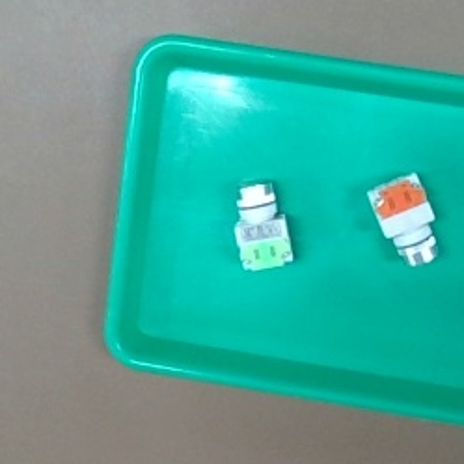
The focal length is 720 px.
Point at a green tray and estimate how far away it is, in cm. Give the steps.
Position in the image: (451, 340)
Endpoints: (330, 399), (378, 65)
Apparent span = √((378 - 330)² + (399 - 65)²) = 337 px
Actual span ≈ 24.9 cm
Distance from the camera = focal length · actual span / apparent span = 720 · 24.9 / 337 = 53.2 cm
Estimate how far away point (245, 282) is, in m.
0.565
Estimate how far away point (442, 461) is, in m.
0.580
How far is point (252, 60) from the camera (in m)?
0.511
